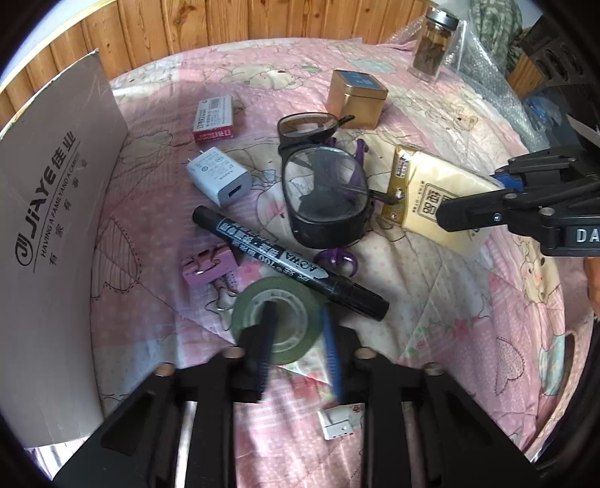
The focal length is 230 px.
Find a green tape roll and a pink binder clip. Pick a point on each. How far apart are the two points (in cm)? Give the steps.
Green tape roll: at (299, 315), depth: about 11.2 cm
Pink binder clip: at (213, 263), depth: about 13.0 cm
Offset across the image: about 5.6 cm
Depth offset = 13.0 - 11.2 = 1.8 cm
Straight-line distance = sqrt(offset across the image^2 + depth offset^2) = sqrt(5.6^2 + 1.8^2) = 5.9 cm
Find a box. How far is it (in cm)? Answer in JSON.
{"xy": [213, 124], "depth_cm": 17.4}
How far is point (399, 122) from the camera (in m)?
0.204
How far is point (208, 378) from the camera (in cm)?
6.4
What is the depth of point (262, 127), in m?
0.186
